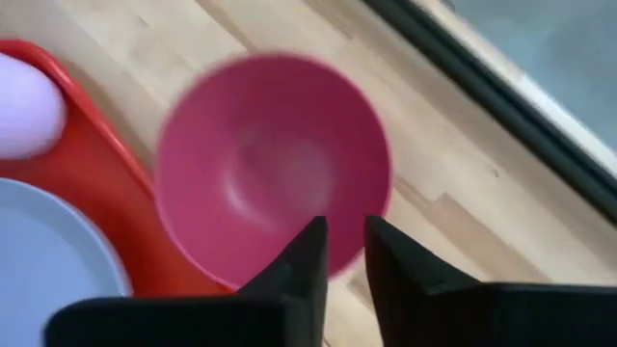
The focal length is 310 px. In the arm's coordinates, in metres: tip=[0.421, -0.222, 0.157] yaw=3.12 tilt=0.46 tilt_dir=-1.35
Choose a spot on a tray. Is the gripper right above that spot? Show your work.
Tray: pixel (91, 172)
Going straight down, the gripper lands at: (347, 214)
Offset right in the image ≈ -0.228 m
Offset up in the image ≈ 0.035 m
Image right, in the arm's axes = (cos(yaw), sin(yaw)) = (cos(3.12), sin(3.12)) = (-1.000, 0.022)
Image up, in the arm's axes = (-sin(yaw), cos(yaw)) = (-0.022, -1.000)
Move = offset right × image right + offset up × image up = -0.228 × (-1.000, 0.022) + 0.035 × (-0.022, -1.000) = (0.227, -0.040) m
Goal = tip + move = (0.421, -0.222) + (0.227, -0.040) = (0.648, -0.262) m
Length of the move = √(0.227² + (-0.040)²) = 0.230 m
Lined up (within 0.02 m)? 0.230 ≥ 0.02, so no
